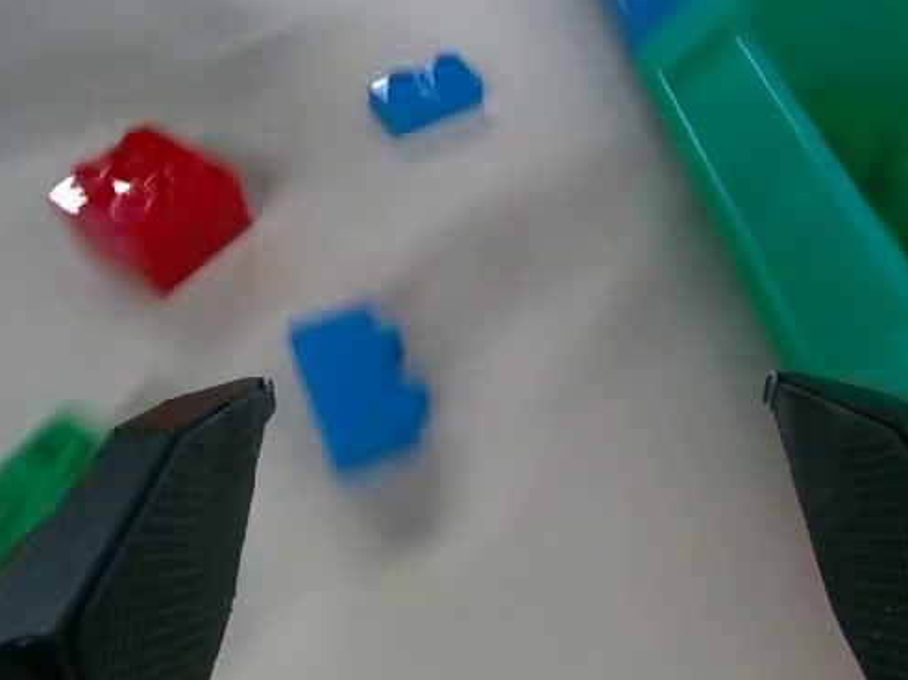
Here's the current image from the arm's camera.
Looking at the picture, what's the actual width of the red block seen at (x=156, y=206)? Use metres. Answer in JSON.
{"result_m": 0.03}
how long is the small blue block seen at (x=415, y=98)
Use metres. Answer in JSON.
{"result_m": 0.03}
